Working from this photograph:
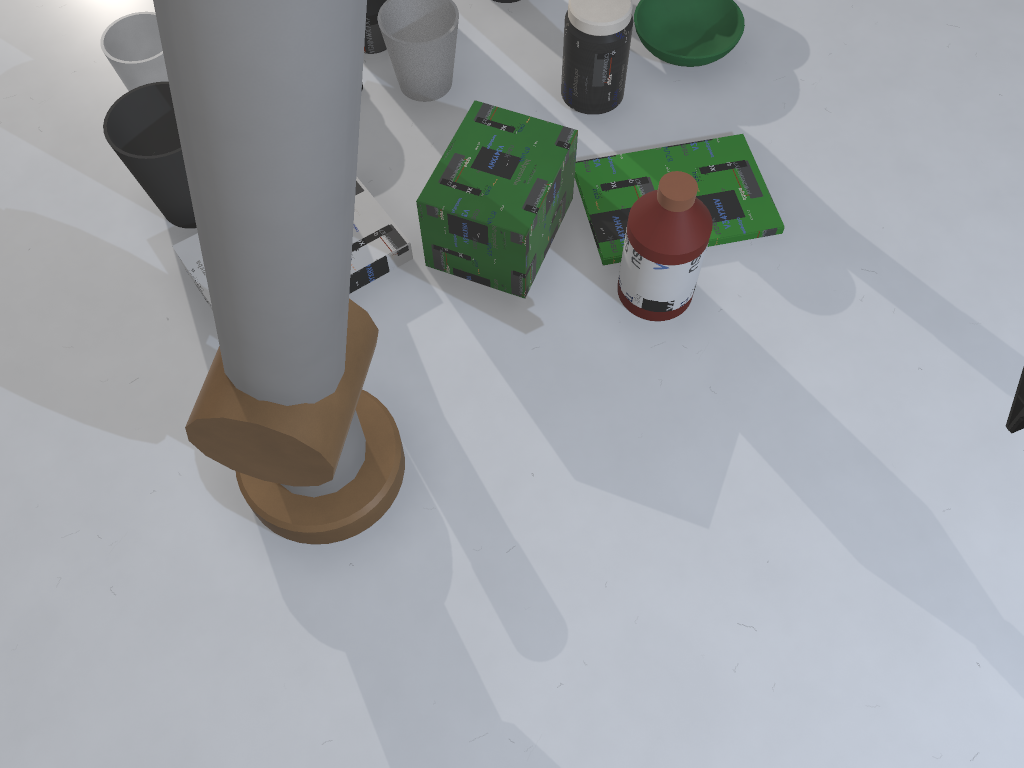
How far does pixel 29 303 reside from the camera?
2.742ft

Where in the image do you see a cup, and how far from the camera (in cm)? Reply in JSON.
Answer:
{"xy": [421, 60], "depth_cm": 89.5}

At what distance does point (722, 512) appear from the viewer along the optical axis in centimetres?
73.5

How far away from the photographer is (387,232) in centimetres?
84.2

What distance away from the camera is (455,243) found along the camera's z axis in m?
0.803

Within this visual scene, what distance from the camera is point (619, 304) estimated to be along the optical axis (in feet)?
2.727

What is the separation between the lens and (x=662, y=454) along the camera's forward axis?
760 mm

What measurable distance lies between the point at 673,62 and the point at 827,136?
0.565ft

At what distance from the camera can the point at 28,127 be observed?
3.082 ft

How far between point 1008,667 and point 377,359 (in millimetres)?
546

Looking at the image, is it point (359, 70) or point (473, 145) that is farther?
point (473, 145)

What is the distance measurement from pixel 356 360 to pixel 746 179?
46.2 centimetres

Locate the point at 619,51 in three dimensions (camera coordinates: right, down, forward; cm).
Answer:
(10.1, -31.3, 87.3)

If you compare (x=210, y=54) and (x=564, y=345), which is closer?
(x=210, y=54)

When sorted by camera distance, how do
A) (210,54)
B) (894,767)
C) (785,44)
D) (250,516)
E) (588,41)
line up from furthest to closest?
(785,44)
(588,41)
(250,516)
(894,767)
(210,54)

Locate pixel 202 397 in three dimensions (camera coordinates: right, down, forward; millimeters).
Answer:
(-196, 9, 587)

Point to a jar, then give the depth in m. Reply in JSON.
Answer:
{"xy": [596, 54], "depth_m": 0.868}

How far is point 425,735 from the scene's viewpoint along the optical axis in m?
0.656

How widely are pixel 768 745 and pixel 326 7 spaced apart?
56.5 centimetres
